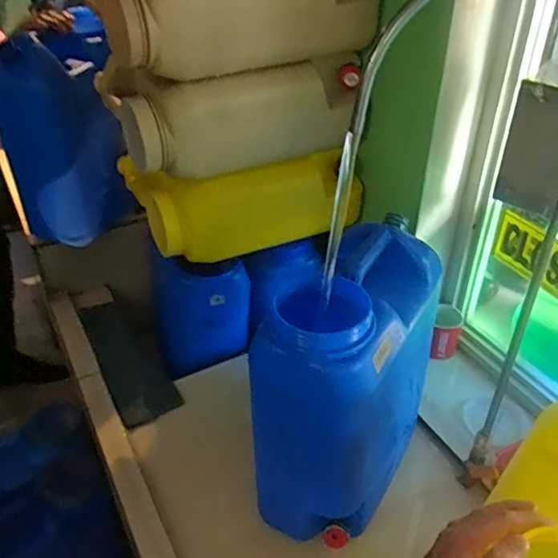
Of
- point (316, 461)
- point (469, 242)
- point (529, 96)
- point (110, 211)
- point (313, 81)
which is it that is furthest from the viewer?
point (110, 211)

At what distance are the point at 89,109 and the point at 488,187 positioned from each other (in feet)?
2.654

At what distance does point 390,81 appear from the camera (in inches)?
40.67

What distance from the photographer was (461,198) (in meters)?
1.062

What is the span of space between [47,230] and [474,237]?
88.6 cm

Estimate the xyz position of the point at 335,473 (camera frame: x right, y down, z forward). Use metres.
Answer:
(0.072, 0.249, 0.730)

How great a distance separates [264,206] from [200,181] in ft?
0.459

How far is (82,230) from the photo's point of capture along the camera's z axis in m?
1.242

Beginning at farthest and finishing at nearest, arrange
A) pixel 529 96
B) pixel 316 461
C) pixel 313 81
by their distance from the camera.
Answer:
pixel 313 81
pixel 529 96
pixel 316 461

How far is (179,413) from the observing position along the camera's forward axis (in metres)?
1.066

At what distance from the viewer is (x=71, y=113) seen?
1.190 m

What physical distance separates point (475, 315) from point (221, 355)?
573 mm

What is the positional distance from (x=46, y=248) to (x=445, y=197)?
0.845 m

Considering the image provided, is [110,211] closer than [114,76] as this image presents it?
No

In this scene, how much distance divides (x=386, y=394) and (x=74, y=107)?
0.881 meters

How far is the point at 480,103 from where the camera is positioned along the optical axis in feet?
3.162

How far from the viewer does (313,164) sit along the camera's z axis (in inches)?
40.95

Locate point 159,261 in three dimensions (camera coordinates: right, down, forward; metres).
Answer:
(-0.270, -0.039, 1.280)

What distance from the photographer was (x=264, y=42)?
0.944 metres

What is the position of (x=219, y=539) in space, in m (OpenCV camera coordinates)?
(-0.105, 0.461, 1.005)

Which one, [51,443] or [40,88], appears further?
[51,443]

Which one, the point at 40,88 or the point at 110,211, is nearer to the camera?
the point at 40,88

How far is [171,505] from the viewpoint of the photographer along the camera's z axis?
1.003m
